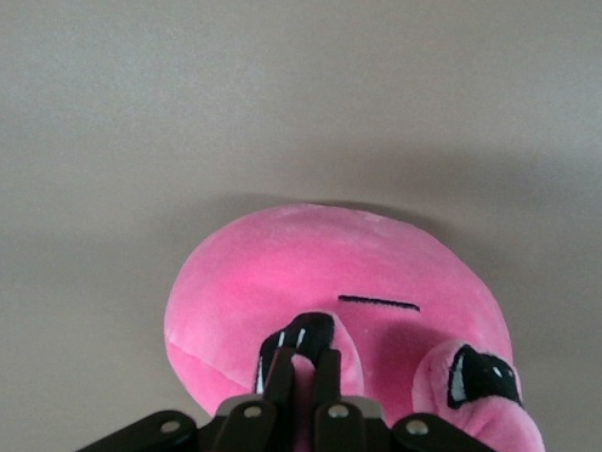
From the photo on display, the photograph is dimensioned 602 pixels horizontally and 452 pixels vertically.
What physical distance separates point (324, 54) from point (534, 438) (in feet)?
0.780

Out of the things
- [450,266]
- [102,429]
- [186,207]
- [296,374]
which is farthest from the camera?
[102,429]

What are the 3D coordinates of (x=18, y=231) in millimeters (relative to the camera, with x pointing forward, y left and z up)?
(326, 187, -3)

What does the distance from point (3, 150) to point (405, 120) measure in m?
0.261

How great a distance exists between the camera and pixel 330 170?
0.309 m

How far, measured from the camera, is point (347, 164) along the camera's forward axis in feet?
1.009

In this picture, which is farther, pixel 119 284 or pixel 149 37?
pixel 119 284

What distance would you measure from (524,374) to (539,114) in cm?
18.6

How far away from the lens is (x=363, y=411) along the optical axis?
124mm

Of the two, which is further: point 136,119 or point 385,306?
point 136,119

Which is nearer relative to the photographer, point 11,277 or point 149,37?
point 149,37

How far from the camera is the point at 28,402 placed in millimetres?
353

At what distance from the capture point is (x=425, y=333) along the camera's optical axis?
0.198 metres

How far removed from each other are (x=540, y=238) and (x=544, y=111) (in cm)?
8.6

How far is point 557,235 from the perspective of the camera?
0.311 meters

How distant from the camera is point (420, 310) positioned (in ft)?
0.667

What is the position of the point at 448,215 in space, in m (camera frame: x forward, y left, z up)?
(0.311, -0.100, 0.007)

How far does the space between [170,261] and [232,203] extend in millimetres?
59

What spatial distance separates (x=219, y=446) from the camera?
0.105 meters

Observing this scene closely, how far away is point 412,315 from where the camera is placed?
20.2 centimetres

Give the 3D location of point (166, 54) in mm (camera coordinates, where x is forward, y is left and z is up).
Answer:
(298, 84, 108)

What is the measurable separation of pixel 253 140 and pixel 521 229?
0.624ft

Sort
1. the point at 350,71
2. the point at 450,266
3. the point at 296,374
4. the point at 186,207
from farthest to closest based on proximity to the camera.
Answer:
the point at 186,207 > the point at 350,71 > the point at 450,266 > the point at 296,374
